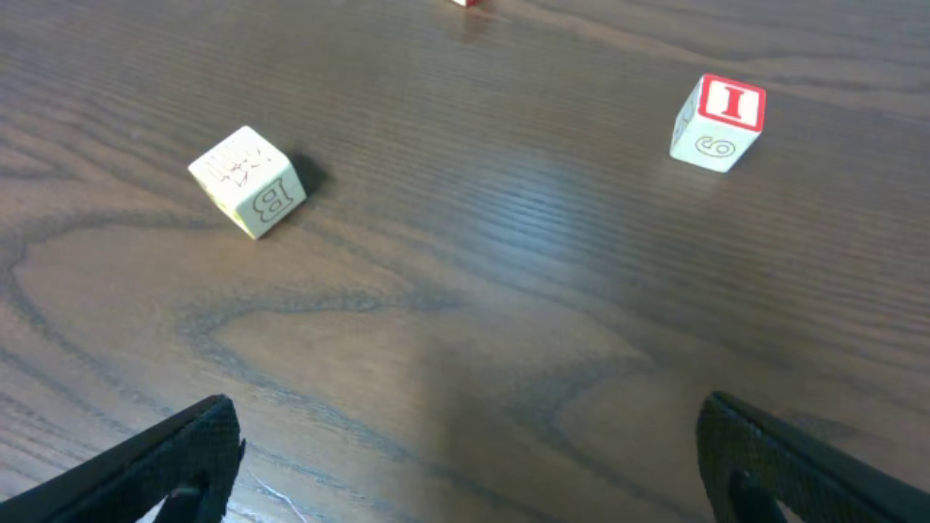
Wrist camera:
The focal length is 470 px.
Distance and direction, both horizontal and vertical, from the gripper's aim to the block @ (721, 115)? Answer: right 0.12 m, then up 0.04 m
